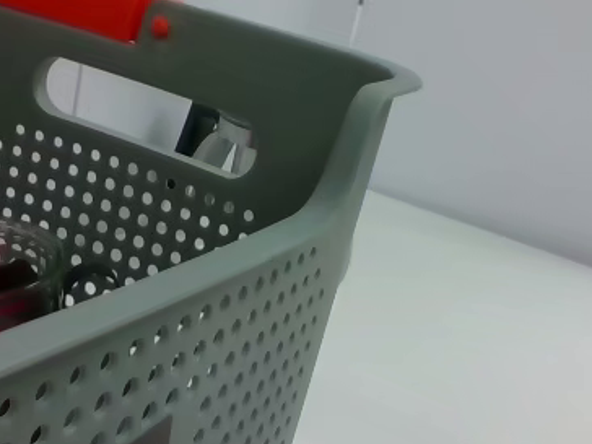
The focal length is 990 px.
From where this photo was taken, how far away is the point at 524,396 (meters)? 0.582 m
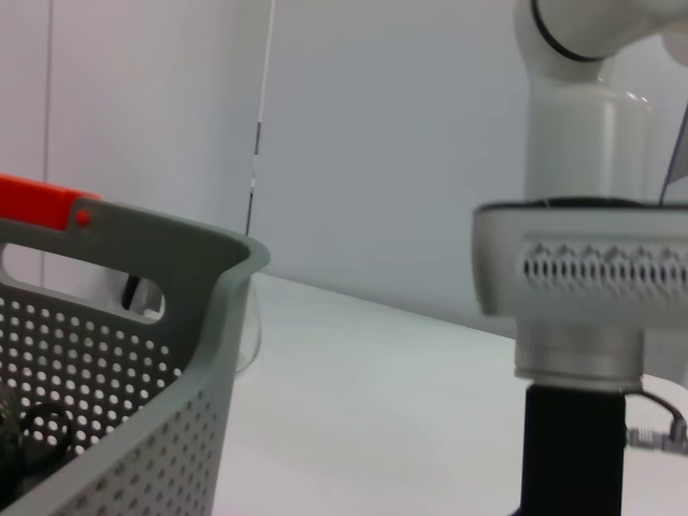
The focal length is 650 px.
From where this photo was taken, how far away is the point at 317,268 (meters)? 0.900 m
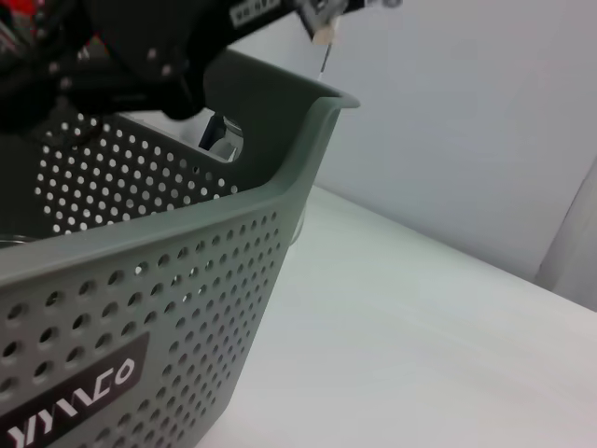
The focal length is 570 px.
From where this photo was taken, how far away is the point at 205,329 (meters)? 0.229 m
